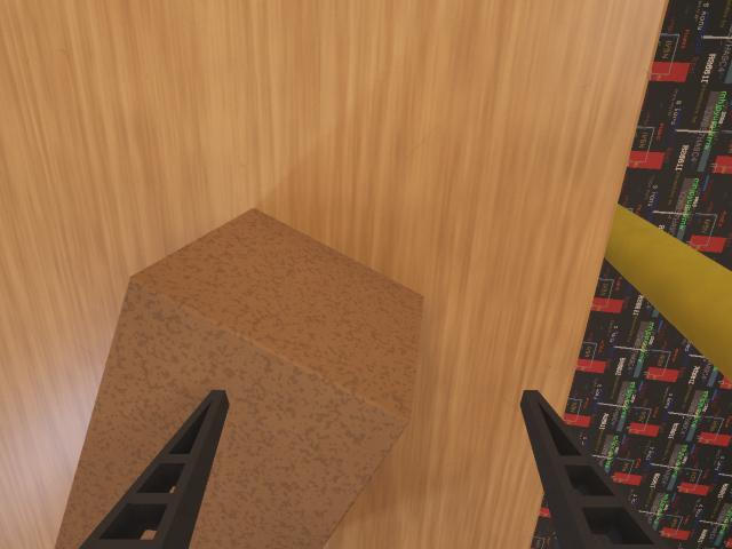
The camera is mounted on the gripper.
Distance of the surface at 500,344 from the lens in millimetres? -> 221
Does the surface at 134,219 lie farther from the camera than the box at pixel 280,371? -> Yes.
What distance separates the surface at 414,365 from the camera in millimetres? -> 160
how far between the box at pixel 280,371 and the surface at 414,365
Measure in millimetres. -> 51
